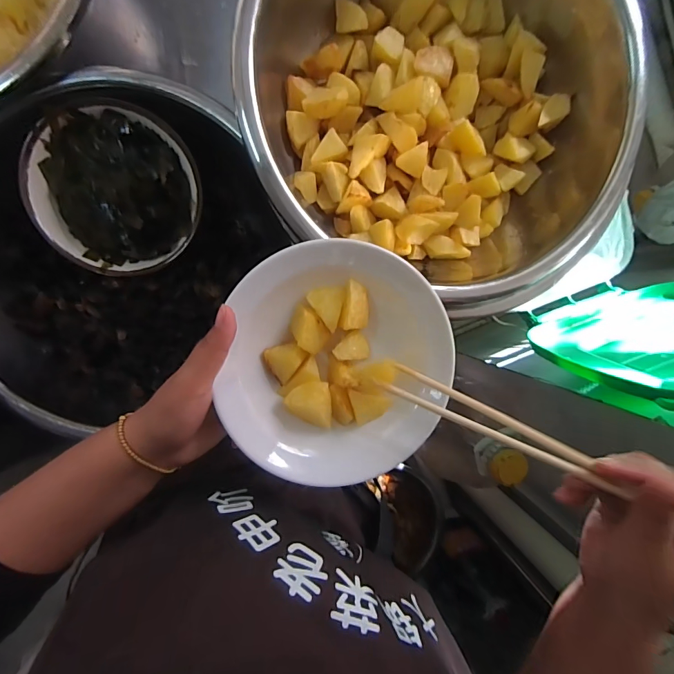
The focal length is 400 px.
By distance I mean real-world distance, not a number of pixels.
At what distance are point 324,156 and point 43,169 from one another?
0.311 m

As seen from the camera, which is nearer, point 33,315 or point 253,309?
point 253,309

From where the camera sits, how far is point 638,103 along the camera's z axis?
0.388 meters

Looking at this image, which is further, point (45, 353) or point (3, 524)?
point (45, 353)

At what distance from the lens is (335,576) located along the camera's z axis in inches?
9.95

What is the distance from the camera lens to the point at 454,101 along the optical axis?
0.441m

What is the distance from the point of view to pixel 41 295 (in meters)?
0.487

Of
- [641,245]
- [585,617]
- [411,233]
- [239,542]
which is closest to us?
[239,542]

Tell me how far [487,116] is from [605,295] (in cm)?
61.6

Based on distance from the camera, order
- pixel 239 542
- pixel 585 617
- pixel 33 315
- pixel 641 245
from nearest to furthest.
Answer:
pixel 239 542 → pixel 585 617 → pixel 33 315 → pixel 641 245

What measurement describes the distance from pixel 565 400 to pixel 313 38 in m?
0.718

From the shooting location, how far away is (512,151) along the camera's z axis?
0.452m

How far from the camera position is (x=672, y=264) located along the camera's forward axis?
114.2cm

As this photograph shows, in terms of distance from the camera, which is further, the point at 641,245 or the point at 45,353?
the point at 641,245

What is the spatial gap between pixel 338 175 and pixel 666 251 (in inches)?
46.32

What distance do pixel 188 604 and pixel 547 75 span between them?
24.20 inches

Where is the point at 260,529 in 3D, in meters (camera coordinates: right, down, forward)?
(-0.051, 0.127, 0.266)

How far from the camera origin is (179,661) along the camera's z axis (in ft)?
0.610

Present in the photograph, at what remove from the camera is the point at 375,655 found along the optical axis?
231 mm

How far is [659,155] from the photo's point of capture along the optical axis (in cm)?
130.1

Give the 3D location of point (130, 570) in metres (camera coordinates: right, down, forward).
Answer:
(-0.111, 0.125, 0.215)

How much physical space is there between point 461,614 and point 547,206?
110.6cm

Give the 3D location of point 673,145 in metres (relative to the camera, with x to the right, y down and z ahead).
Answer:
(1.052, -0.599, 1.253)
